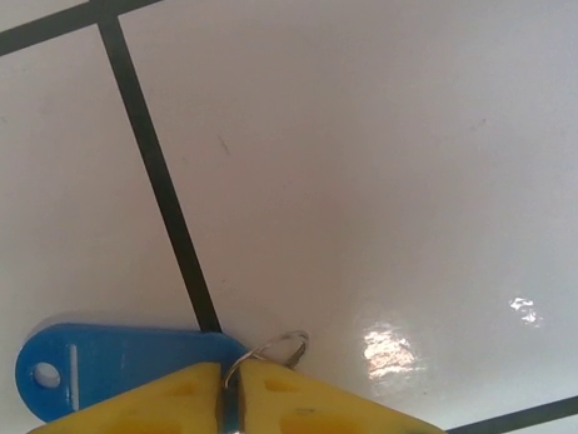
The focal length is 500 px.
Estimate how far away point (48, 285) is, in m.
0.096
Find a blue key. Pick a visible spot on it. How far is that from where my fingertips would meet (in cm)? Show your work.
Where the fingertips would meet: at (230, 386), depth ≈ 9.3 cm
Blue key: at (119, 360), depth ≈ 9.7 cm
Forward = object depth − fingertip depth = 9.7 − 9.3 = 0.4 cm
Right of the fingertips ≈ -2.2 cm
Down from the fingertips ≈ -0.4 cm
Distance = √(forward² + right² + down²) = √(0.4² + (-2.2)² + (-0.4)²) = 2.3 cm
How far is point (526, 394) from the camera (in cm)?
9.8
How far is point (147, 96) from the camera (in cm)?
9.0
